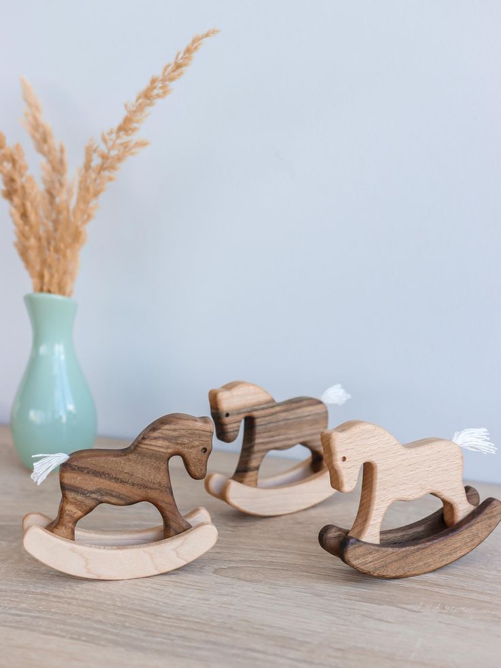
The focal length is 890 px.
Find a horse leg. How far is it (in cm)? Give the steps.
Location: (369, 509)
Opposite edges: (367, 542), (372, 465)
Span in the image = √((372 − 367)² + (542 − 465)²) = 77 px
Physical span ≈ 4.6 cm
Depth = focal length × physical span ÷ span in the image = 890 × 4.6 ÷ 77 = 53.2 cm
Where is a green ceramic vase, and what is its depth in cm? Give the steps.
Location: (52, 386)
Opposite edges: (52, 295), (52, 453)
Span in the image = 453 − 295 = 158 px
Physical span ≈ 12.7 cm
Depth = focal length × physical span ÷ span in the image = 890 × 12.7 ÷ 158 = 71.5 cm
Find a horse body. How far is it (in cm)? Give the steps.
Location: (134, 473)
Opposite edges: (47, 528), (212, 438)
Span in the image = √((212 − 47)² + (528 − 438)²) = 188 px
Physical span ≈ 11.2 cm
Depth = focal length × physical span ÷ span in the image = 890 × 11.2 ÷ 188 = 53.0 cm
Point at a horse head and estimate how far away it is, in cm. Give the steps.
Location: (182, 440)
Opposite edges: (148, 426), (210, 452)
Span in the image = √((210 − 148)² + (452 − 426)²) = 67 px
Physical span ≈ 4.1 cm
Depth = focal length × physical span ÷ span in the image = 890 × 4.1 ÷ 67 = 54.5 cm
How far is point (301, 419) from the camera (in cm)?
65.0
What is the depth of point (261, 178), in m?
0.772
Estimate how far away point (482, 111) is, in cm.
71.2
